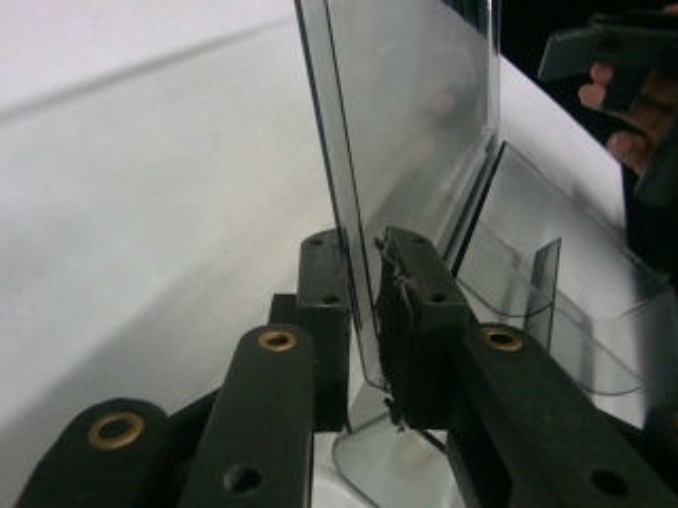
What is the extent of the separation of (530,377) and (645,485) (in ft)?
0.060

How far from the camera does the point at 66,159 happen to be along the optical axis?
0.153 metres

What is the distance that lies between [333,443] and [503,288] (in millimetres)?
140

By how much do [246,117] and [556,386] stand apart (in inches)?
7.45

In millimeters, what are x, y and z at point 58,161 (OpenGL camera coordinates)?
(-95, 31, -151)

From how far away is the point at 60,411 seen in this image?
113mm

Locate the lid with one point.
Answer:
[407, 104]

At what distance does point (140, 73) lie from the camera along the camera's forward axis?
0.195 metres

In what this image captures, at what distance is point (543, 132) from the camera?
0.429 metres

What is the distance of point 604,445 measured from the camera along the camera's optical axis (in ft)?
0.175

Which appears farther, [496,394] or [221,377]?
[221,377]

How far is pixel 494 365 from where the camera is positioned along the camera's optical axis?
0.067 metres

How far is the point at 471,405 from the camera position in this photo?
0.070m

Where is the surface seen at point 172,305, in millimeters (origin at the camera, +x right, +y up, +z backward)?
(-53, -17, -145)

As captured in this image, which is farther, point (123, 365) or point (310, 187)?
point (310, 187)

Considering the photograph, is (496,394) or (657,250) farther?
(657,250)

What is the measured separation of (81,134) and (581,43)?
0.273 metres

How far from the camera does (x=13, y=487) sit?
100mm
